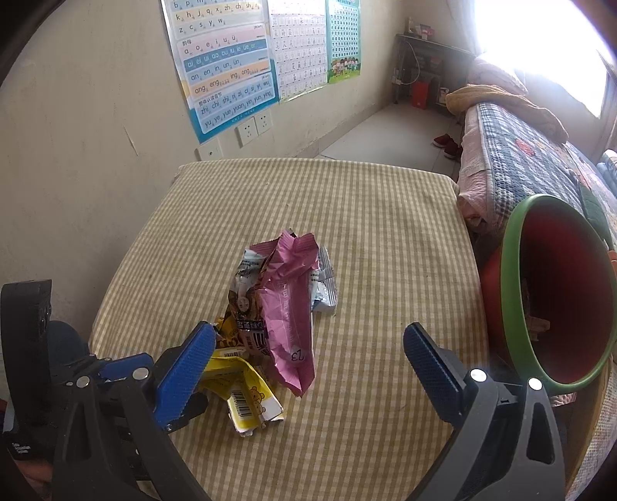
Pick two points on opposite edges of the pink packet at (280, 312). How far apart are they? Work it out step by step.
Real size: about 4.0 cm
Edge pixels: (262, 312), (311, 314)
Size in pixels = sqrt((311 - 262)^2 + (314 - 312)^2) = 49 px
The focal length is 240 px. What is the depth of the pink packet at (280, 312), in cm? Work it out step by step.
Distance from the camera = focal length * real size / size in pixels = 240 * 4.0 / 49 = 19.6 cm
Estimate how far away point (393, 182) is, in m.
0.37
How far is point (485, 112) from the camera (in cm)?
63.2
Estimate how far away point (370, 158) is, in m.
1.20
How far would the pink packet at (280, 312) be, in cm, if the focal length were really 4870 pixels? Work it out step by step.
Distance from the camera = focal length * real size / size in pixels = 4870 * 4.0 / 49 = 397.6 cm
